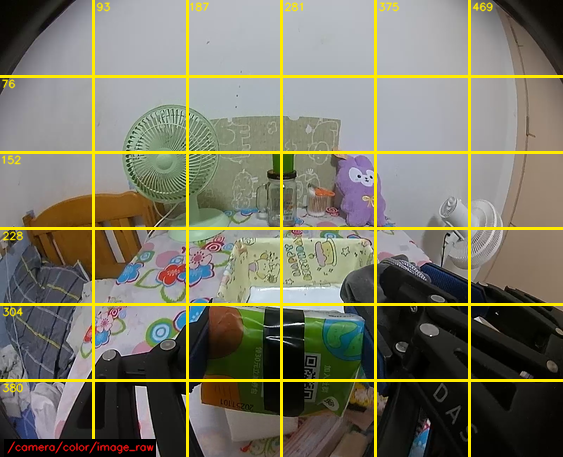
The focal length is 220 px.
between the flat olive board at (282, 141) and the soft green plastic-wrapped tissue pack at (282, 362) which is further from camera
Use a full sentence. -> Comparing how far the flat olive board at (282, 141) and the soft green plastic-wrapped tissue pack at (282, 362) are from the camera, the farther is the flat olive board.
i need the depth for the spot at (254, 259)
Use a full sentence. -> Seen from the camera, the spot at (254, 259) lies at a depth of 32.3 centimeters.
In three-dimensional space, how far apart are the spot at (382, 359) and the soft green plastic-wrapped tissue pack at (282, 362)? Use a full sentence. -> As the crow flies, the spot at (382, 359) to the soft green plastic-wrapped tissue pack at (282, 362) is 4.2 centimeters.
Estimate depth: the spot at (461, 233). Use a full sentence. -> Measured from the camera, the spot at (461, 233) is 59.3 centimeters away.
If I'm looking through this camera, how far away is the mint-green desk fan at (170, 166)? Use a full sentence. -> The mint-green desk fan at (170, 166) has a depth from the camera of 35.8 centimeters.
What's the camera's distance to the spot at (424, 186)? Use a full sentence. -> The camera sees the spot at (424, 186) at a depth of 67.8 centimeters.
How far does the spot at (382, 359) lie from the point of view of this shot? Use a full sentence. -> Looking through the camera, the spot at (382, 359) is about 6.4 centimeters away.
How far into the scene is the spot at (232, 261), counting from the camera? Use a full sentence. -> Looking through the camera, the spot at (232, 261) is about 26.7 centimeters away.
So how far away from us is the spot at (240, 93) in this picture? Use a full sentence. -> The distance between the lens and the spot at (240, 93) is 48.2 centimeters.
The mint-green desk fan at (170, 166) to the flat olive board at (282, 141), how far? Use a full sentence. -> The flat olive board at (282, 141) lies at a distance from the mint-green desk fan at (170, 166) of about 33.5 centimeters.
